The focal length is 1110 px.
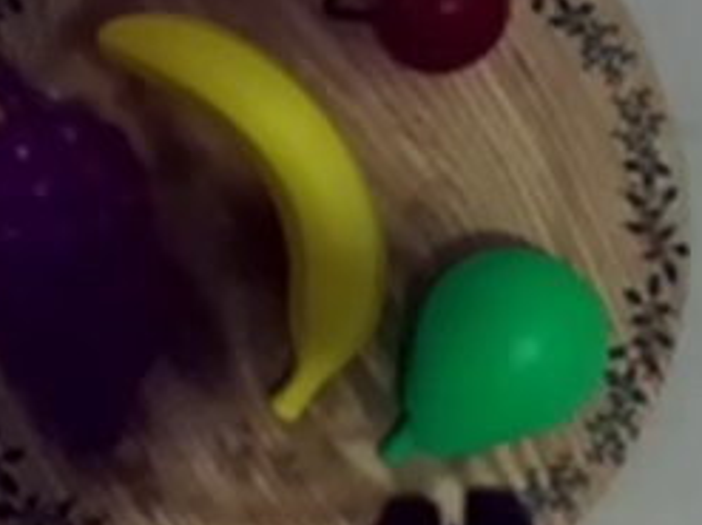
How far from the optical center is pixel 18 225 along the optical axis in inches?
12.76

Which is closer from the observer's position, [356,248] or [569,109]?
[356,248]

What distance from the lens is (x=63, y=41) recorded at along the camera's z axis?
37.0 centimetres

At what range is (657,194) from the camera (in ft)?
1.35

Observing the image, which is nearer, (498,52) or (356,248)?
(356,248)

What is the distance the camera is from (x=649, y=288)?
411 millimetres

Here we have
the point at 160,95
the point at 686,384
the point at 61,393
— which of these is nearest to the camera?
the point at 61,393

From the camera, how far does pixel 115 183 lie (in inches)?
13.24

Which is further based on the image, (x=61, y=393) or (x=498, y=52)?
(x=498, y=52)

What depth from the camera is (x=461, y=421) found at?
1.189 feet

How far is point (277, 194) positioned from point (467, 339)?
0.259ft

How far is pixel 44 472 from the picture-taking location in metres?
0.36

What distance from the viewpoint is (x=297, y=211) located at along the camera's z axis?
362 millimetres

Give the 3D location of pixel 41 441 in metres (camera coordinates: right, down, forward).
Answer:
(-0.106, 0.059, 0.362)

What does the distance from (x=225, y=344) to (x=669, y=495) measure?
0.19 m

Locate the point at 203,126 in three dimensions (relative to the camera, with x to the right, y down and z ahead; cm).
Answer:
(-5.2, -4.8, 38.3)

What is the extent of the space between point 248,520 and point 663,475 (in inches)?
6.55

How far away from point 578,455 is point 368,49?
169mm

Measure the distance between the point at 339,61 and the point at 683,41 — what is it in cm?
14.2

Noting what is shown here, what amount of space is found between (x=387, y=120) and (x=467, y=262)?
67 mm

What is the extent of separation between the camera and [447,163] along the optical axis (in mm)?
402

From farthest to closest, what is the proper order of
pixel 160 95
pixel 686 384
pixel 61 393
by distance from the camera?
pixel 686 384 > pixel 160 95 > pixel 61 393

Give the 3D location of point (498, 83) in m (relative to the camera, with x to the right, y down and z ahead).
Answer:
(0.054, -0.067, 0.405)
